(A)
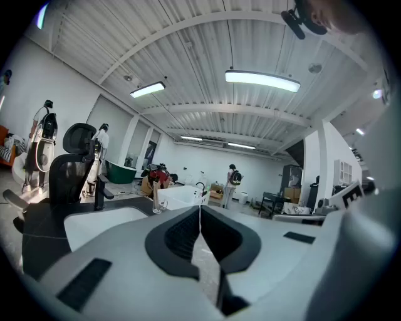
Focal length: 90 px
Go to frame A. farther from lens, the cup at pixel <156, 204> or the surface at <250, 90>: surface at <250, 90>
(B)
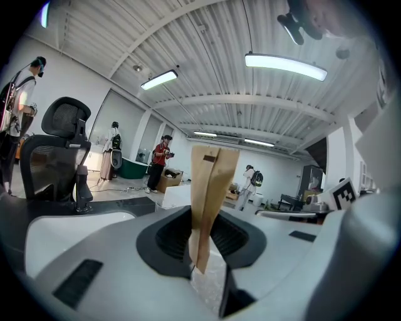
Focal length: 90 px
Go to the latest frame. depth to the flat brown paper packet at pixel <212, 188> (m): 0.07
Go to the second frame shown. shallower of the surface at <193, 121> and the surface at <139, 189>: surface at <139, 189>
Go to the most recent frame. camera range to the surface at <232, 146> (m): 4.58
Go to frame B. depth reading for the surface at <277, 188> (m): 3.74
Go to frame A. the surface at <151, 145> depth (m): 4.55
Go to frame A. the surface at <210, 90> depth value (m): 1.93
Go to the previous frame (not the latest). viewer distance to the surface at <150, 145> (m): 4.51
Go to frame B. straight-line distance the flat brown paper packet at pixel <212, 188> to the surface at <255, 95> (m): 2.58
